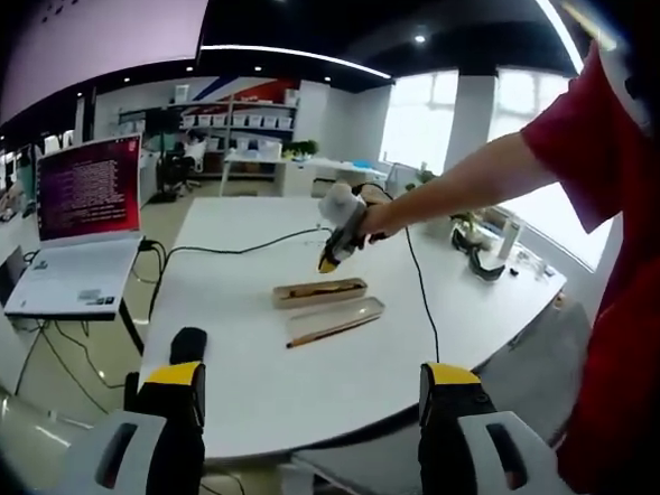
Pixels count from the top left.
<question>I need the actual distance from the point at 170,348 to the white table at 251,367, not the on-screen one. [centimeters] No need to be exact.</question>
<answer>14cm.</answer>
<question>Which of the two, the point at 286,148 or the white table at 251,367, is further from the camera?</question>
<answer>The point at 286,148.</answer>
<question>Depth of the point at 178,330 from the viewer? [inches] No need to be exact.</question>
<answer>15in.</answer>
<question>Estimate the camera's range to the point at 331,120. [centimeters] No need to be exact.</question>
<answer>561cm.</answer>
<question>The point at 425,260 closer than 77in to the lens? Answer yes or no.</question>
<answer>Yes.</answer>
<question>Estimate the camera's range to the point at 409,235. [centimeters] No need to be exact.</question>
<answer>108cm.</answer>
